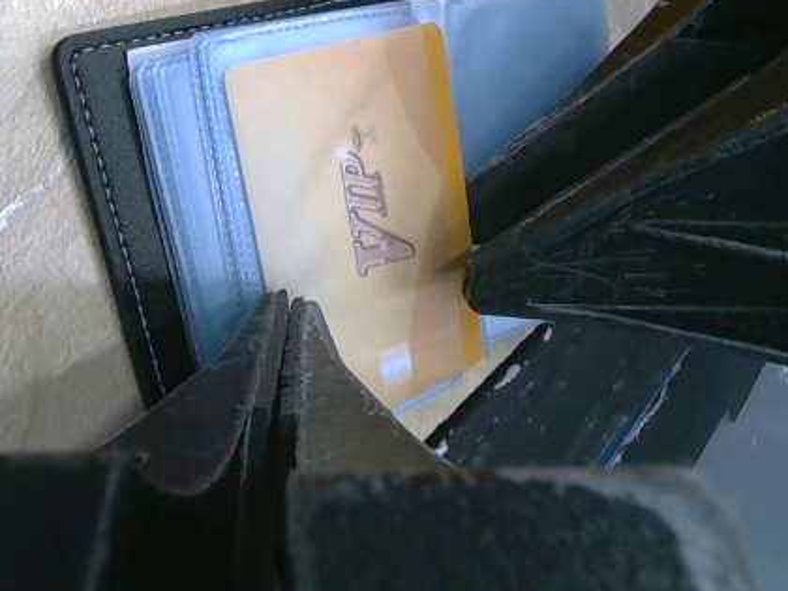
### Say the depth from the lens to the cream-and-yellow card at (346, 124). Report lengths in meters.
0.154 meters.

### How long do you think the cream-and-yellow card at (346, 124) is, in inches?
3.3 inches.

